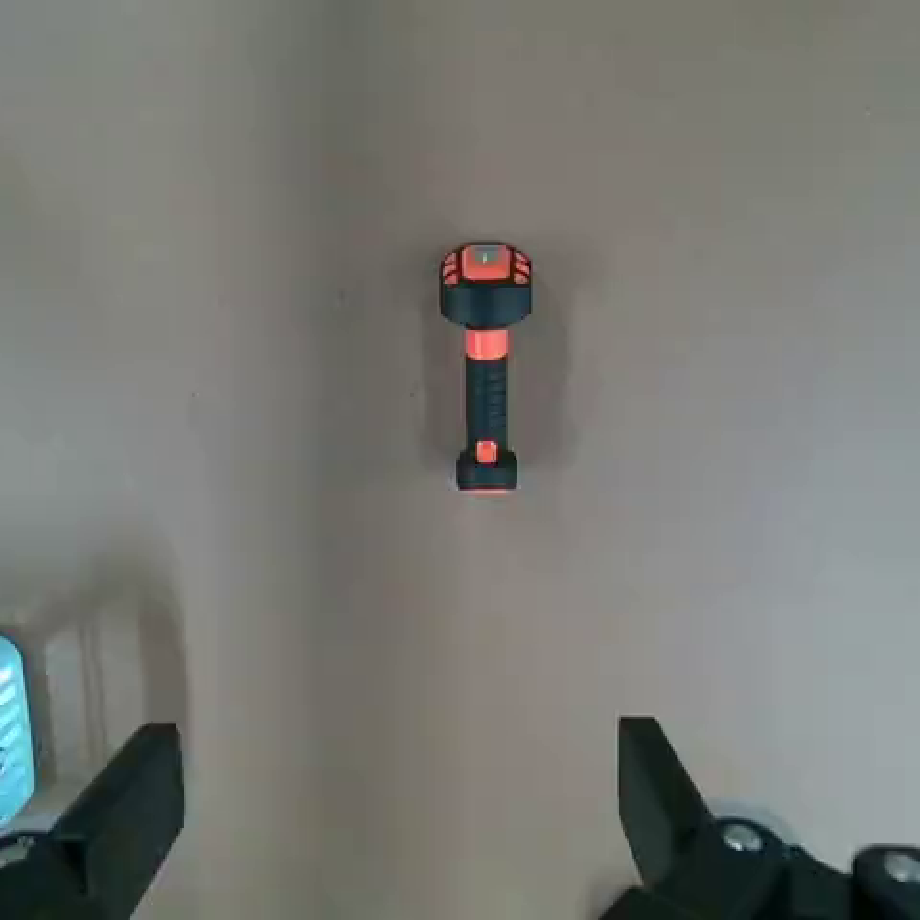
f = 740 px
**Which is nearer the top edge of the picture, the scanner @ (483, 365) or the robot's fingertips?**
The scanner @ (483, 365)

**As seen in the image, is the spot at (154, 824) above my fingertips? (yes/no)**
No

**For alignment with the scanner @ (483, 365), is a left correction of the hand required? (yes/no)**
No

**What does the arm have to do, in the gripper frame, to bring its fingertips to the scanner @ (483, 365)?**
3.4 cm right, 8.1 cm up and 40.5 cm forward

